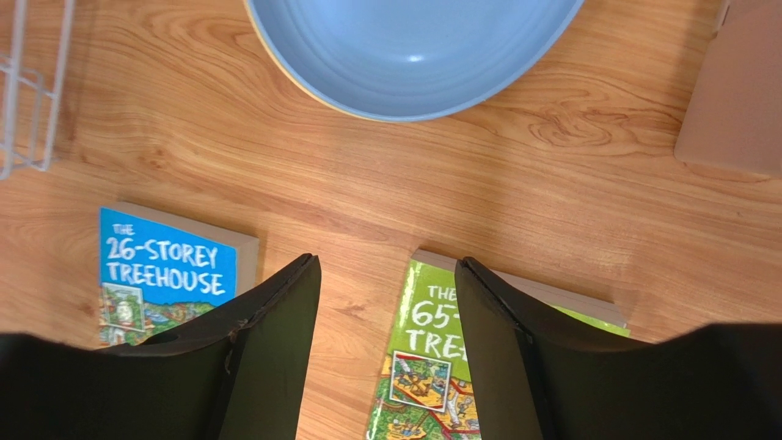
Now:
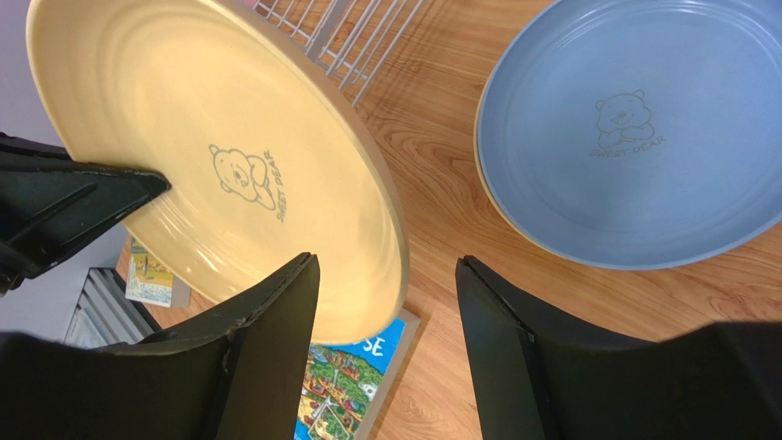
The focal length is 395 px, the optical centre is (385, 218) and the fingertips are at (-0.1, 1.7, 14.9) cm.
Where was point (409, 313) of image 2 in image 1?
[240, 234]
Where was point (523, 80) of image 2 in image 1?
out of view
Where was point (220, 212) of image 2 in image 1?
out of view
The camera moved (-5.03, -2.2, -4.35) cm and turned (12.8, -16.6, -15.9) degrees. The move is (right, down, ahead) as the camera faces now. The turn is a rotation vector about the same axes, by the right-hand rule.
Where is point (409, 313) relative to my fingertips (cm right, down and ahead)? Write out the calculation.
Match in image 1: (240, 234)
Lens distortion: small
With the camera's turn undone = (240, 234) rotated by (-12.8, 16.6, 15.9) degrees = (347, 296)
Disparity in x = 347 - 409 = -62 px
Pixels from centre = 347 - 385 = -38 px
Depth = (focal length · move right - pixels from centre · move ahead) / disparity = (395 · (-5.03) - (-38) · (-4.35)) / (-62) = (-1986.85 - 165.3) / (-62) = -2152.15 / (-62) = 34.7 cm
Right of the camera = (x - centre x) · depth / focal length = (409 - 385) · 34.7 / 395 = 2.1 cm
Down from the camera = (y - centre y) · depth / focal length = (313 - 218) · 34.7 / 395 = 8.3 cm
From the fingertips = (right, down, depth) - fingertips = (2.1, 8.3, 34.7) - (-0.1, 1.7, 14.9) = (2.2, 6.6, 19.8) cm
Would the fingertips close on that exact spot? no
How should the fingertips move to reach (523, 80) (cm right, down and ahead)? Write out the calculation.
Match in image 1: out of view, so can't triangulate
Depth by eye ≈ 30.5 cm
Right of the camera = (x - centre x) · depth / focal length = (523 - 385) · 30.5 / 395 = 10.7 cm
Down from the camera = (y - centre y) · depth / focal length = (80 - 218) · 30.5 / 395 = -10.7 cm
From the fingertips = (right, down, depth) - fingertips = (10.7, -10.7, 30.5) - (-0.1, 1.7, 14.9) = (10.8, -12.4, 15.6) cm
Would the fingertips close on that exact spot? no
